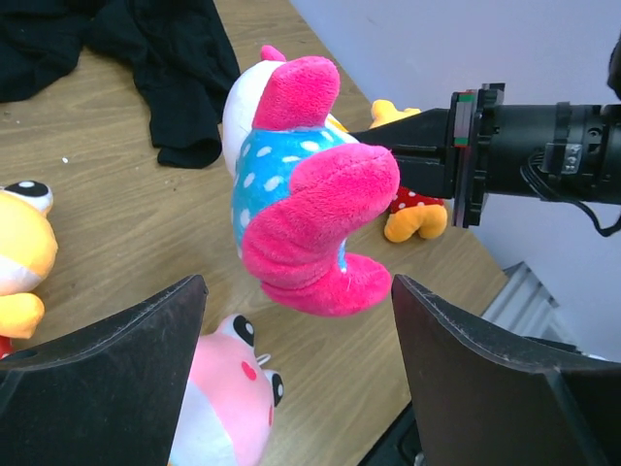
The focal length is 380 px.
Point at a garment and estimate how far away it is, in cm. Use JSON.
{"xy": [173, 43], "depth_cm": 46.3}
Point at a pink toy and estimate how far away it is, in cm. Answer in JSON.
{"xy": [311, 184], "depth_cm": 15.0}
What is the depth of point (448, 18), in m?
0.568
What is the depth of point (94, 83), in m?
0.428
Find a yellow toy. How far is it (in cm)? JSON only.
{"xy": [29, 247], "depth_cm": 25.6}
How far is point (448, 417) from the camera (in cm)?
9.0
